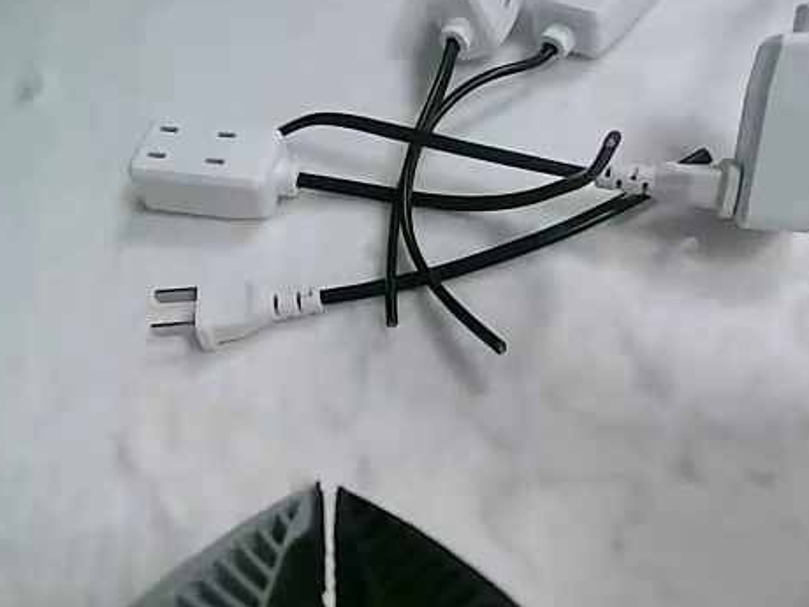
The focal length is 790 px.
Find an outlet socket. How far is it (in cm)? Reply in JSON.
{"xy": [210, 171], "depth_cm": 26.0}
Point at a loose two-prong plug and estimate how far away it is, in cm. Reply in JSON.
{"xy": [220, 308], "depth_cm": 23.9}
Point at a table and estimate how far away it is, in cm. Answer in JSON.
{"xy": [2, 442], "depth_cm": 24.4}
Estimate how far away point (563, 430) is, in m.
0.210
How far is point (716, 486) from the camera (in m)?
0.194
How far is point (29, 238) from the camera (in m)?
0.287
